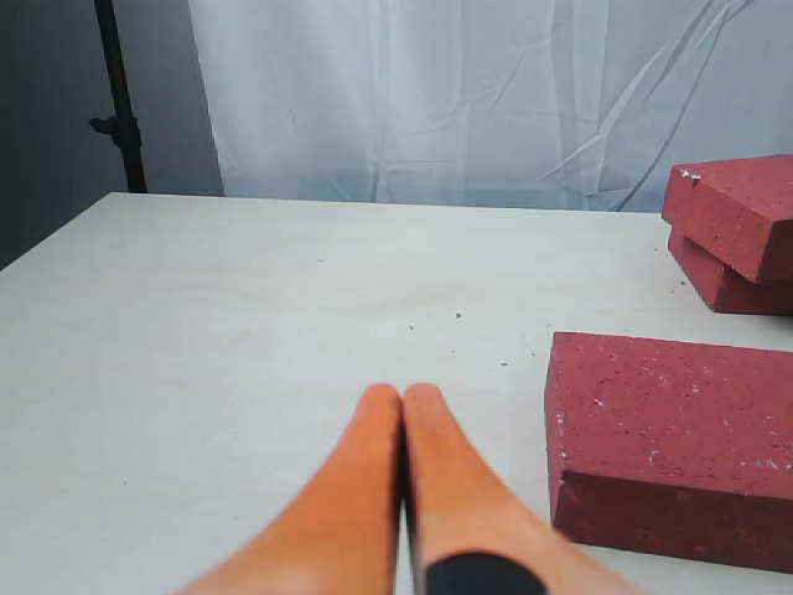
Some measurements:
- I need to line up with the brick at (720, 285). How far sideways (m)? Reply in plain English.
- Probably 0.254 m right.
- what depth is the brick at (720, 285) at
Answer in m. Reply in plain English.
- It's about 0.484 m away.
- How far laterally do the gripper fingers have to travel to be aligned with the propped dark-red paver at (670, 433) (m)? Reply in plain English.
- 0.137 m right, roughly.
- what's the forward distance to the propped dark-red paver at (670, 433) from the fingertips along the tool axis
Answer in m. Reply in plain English.
- About 0.160 m.
